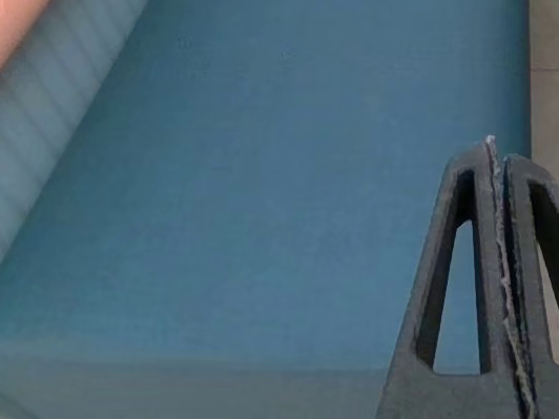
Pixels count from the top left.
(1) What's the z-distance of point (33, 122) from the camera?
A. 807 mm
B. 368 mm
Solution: A
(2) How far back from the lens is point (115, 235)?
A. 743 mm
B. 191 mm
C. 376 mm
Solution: A
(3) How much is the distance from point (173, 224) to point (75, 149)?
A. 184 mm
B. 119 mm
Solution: A
